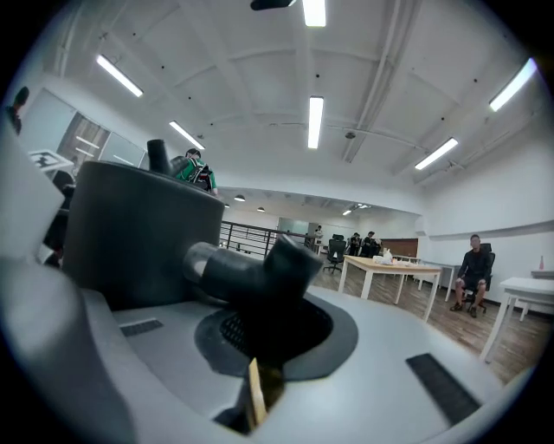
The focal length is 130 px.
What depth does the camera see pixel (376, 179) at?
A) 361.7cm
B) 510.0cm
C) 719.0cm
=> A) 361.7cm
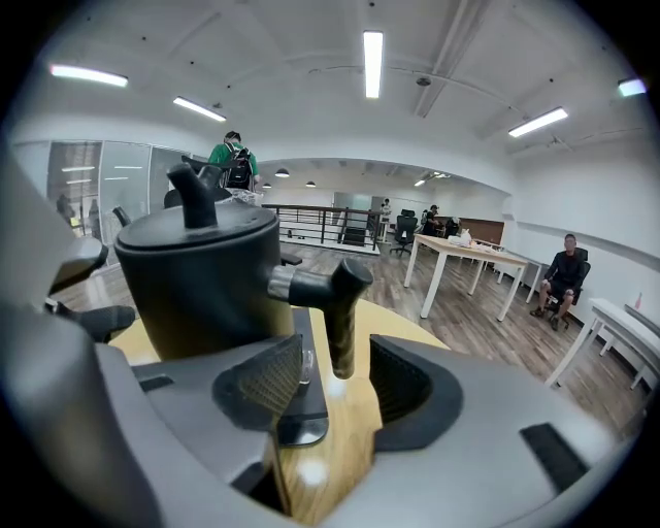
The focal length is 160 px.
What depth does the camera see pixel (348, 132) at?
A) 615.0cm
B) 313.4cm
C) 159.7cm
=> B) 313.4cm
